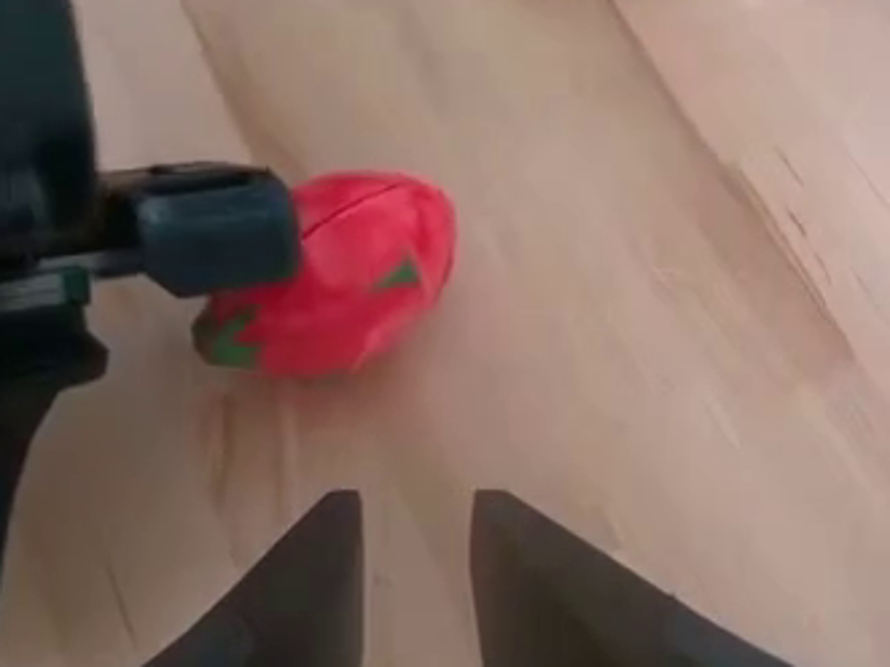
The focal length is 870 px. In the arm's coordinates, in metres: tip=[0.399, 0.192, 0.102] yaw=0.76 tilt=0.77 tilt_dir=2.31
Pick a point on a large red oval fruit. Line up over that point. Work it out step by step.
Large red oval fruit: pixel (302, 326)
Where the gripper would land: (374, 629)
Offset right in the image ≈ -0.018 m
Offset up in the image ≈ 0.062 m
Image right, in the arm's axes = (cos(yaw), sin(yaw)) = (cos(0.76), sin(0.76)) = (0.725, 0.689)
Image up, in the arm's axes = (-sin(yaw), cos(yaw)) = (-0.689, 0.725)
Move = offset right · image right + offset up · image up = -0.018 · (0.725, 0.689) + 0.062 · (-0.689, 0.725) = (-0.056, 0.033) m
Target = tip + move = (0.399, 0.192) + (-0.056, 0.033) = (0.343, 0.225) m
Distance to move = √((-0.056)² + 0.033²) = 0.065 m
Already lined up (within 0.02 m)? 0.065 ≥ 0.02, so no
